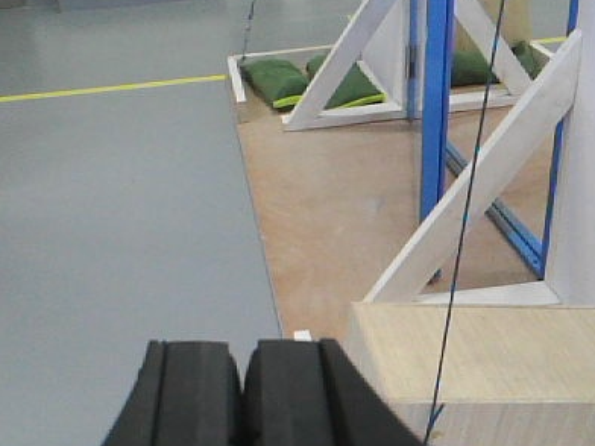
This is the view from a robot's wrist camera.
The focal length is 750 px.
**Question:** What depth would a depth sensor at the camera report for the blue door @ (443, 38)?
(A) 1.4 m
(B) 3.1 m
**Answer:** A

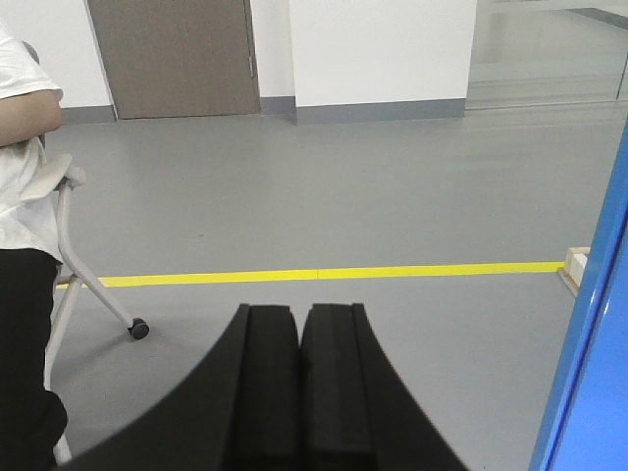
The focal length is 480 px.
**Question:** What depth would a depth sensor at the camera report for the brown door @ (172, 54)?
(A) 3.0 m
(B) 1.0 m
(C) 1.7 m
**Answer:** A

